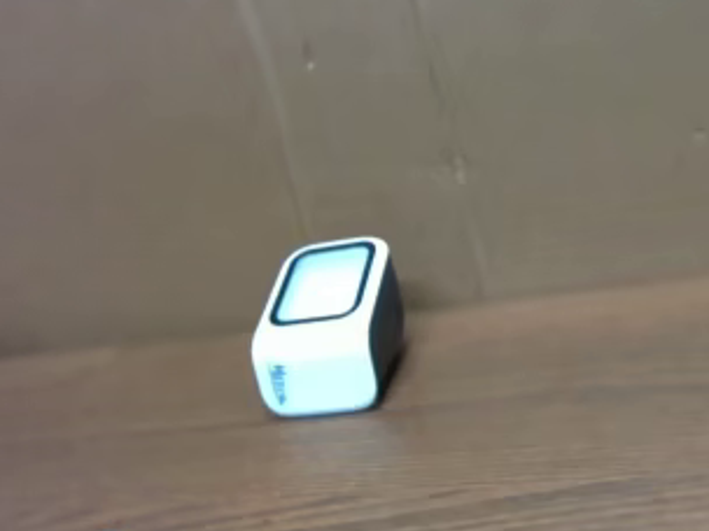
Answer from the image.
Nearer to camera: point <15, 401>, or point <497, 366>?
Point <497, 366>.

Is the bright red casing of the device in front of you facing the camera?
The casing is white, not red.

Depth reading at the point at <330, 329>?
About 53.6 cm.

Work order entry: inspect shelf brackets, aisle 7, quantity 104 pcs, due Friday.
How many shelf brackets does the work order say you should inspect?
The work order says to inspect 104 shelf brackets.

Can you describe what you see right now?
A small white device with rounded edges and a dark-outlined panel on top sits on a brown wood-grain surface in front of a plain, scuffed brownish-grey wall.

